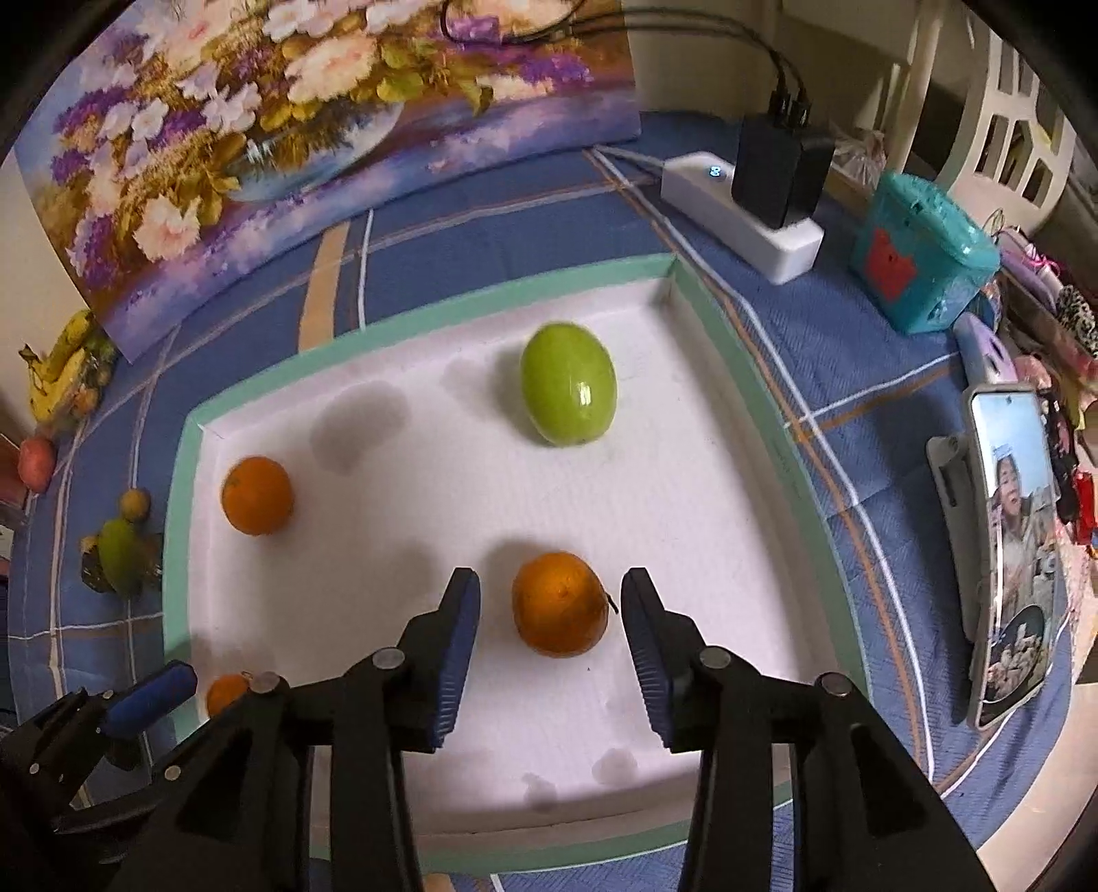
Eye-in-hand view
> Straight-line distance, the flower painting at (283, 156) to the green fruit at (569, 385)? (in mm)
Approximately 322 millimeters
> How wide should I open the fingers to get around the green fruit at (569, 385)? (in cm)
Approximately 3.5 centimeters
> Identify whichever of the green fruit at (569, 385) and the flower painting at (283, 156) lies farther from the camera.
The flower painting
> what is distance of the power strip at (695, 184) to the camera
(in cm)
Approximately 21.2 centimeters
